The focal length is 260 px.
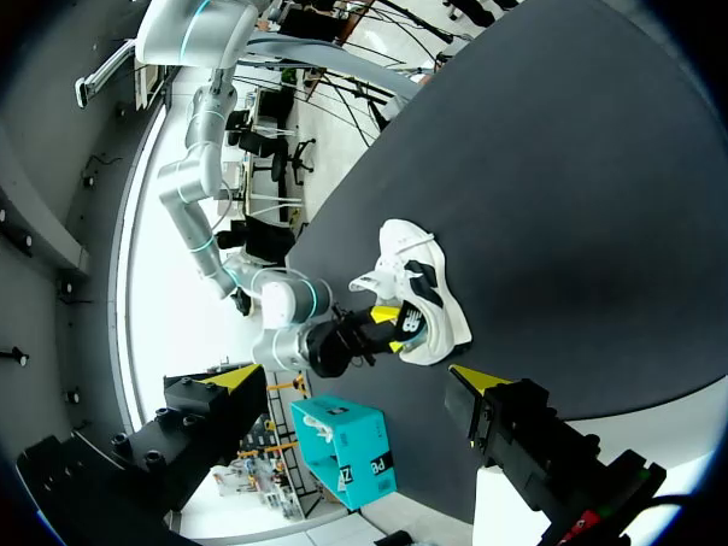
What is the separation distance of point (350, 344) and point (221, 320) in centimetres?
314.4

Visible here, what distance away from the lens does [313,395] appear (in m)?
1.059

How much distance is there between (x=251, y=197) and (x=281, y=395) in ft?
8.987

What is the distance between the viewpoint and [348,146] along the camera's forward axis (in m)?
2.231

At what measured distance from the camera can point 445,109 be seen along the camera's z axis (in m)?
0.409

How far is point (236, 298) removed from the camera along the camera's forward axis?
9.131 feet

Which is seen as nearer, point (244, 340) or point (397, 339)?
point (397, 339)

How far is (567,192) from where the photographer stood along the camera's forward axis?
0.250 meters

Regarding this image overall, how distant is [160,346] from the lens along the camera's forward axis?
7.936 feet

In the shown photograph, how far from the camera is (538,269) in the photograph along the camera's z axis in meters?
0.299

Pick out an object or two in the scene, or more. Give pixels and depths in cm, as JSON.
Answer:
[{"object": "sneaker", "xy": [422, 294], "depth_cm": 40.7}, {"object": "shoebox", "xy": [350, 455], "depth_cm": 52.7}]

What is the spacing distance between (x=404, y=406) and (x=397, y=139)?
2.077 ft

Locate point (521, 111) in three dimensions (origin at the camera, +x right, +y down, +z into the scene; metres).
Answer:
(0.249, -0.253, 0.282)

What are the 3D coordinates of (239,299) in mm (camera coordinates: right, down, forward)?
(-1469, 313, 2741)

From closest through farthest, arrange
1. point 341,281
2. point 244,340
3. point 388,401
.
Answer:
point 388,401 < point 341,281 < point 244,340

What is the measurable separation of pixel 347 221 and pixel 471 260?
0.432 m

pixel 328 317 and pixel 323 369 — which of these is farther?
pixel 328 317

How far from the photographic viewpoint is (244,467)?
238.0 centimetres
